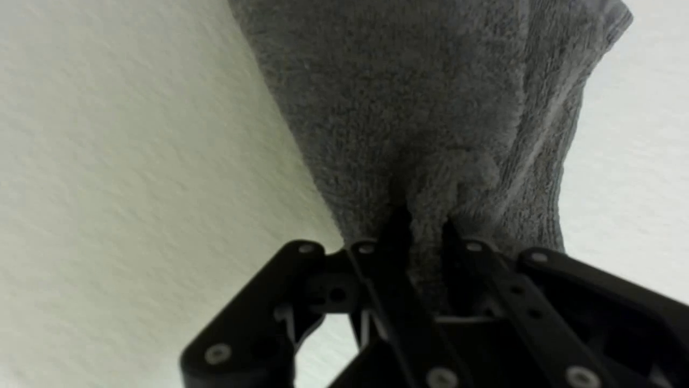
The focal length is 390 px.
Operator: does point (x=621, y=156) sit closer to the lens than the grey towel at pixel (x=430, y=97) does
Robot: no
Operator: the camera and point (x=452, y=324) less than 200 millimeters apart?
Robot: yes
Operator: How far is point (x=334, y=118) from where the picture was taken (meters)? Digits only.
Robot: 0.154
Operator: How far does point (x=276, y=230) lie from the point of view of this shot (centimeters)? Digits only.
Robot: 19.2
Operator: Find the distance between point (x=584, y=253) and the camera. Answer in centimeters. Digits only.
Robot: 24.4
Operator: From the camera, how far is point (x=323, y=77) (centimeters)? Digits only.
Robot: 15.4
